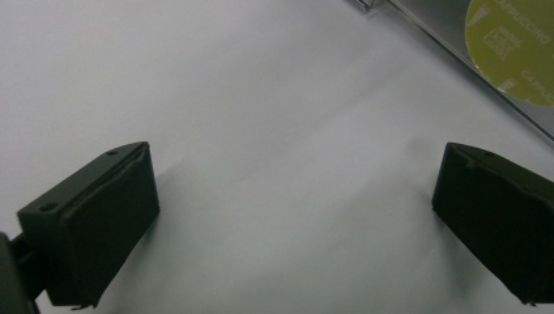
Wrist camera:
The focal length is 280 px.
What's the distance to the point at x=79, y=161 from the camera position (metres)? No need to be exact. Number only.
0.10
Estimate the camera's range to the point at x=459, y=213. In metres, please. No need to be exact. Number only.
0.08
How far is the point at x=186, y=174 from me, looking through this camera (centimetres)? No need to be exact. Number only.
10
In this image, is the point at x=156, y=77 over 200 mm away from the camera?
No.
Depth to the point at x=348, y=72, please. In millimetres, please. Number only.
118
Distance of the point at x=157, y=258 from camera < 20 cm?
Yes.
